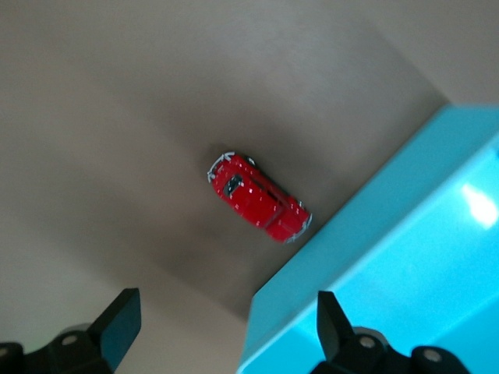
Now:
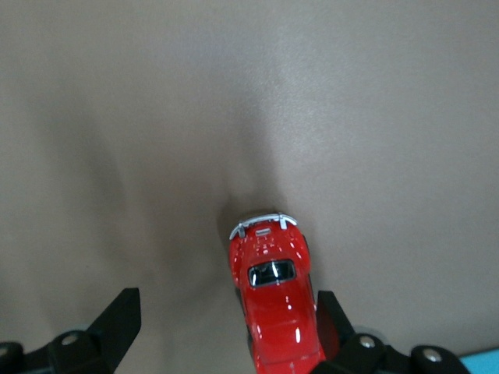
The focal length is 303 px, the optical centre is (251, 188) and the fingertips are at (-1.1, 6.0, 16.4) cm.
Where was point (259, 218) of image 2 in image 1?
[216, 162]
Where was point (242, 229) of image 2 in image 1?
[211, 173]
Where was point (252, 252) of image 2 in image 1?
[220, 181]
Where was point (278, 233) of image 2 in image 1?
[227, 163]
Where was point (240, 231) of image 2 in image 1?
[211, 175]
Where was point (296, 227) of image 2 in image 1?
[236, 155]
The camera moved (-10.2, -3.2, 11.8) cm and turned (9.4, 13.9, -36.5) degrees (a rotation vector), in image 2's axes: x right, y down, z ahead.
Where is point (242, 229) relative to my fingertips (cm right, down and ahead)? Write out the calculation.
Match in image 1: (211, 173)
Lens distortion: small
Without the rotation = (211, 173) rotated by (-9.4, -13.9, 36.5) degrees = (140, 174)
Parallax in x = 140 - 242 = -102 px
Pixels from centre = 140 - 251 = -111 px
Depth = (focal length * move right - pixels from centre * move ahead) / parallax = (303 * (-10.2) - (-111) * 11.8) / (-102) = (-3090.6 - (-1309.8)) / (-102) = -1780.8 / (-102) = 17.5 cm
Right of the camera = (x - centre x) * depth / focal length = (242 - 251) * 17.5 / 303 = -0.5 cm
Down from the camera = (y - centre y) * depth / focal length = (229 - 188) * 17.5 / 303 = 2.4 cm
From the fingertips = (right, down, depth) - fingertips = (-0.5, 2.4, 17.5) - (-1.1, 6.0, 16.4) = (0.6, -3.6, 1.1) cm
If I closed now, would that point be between the fingertips? no
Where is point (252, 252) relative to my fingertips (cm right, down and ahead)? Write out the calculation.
Match in image 1: (220, 181)
Lens distortion: small
Without the rotation = (220, 181) rotated by (-9.4, -13.9, 36.5) degrees = (142, 187)
Parallax in x = 142 - 252 = -110 px
Pixels from centre = 142 - 251 = -109 px
Depth = (focal length * move right - pixels from centre * move ahead) / parallax = (303 * (-10.2) - (-109) * 11.8) / (-110) = (-3090.6 - (-1286.2)) / (-110) = -1804.4 / (-110) = 16.4 cm
Right of the camera = (x - centre x) * depth / focal length = (252 - 251) * 16.4 / 303 = 0.1 cm
Down from the camera = (y - centre y) * depth / focal length = (252 - 188) * 16.4 / 303 = 3.5 cm
From the fingertips = (right, down, depth) - fingertips = (0.1, 3.5, 16.4) - (-1.1, 6.0, 16.4) = (1.2, -2.5, 0.0) cm
If I closed now, would that point be between the fingertips? no
